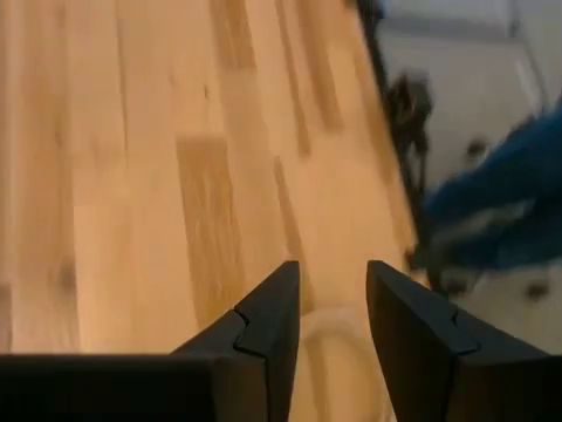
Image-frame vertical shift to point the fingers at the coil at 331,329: down
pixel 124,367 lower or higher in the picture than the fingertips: lower
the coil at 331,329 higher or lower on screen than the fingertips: lower
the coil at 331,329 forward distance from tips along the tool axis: 20 cm
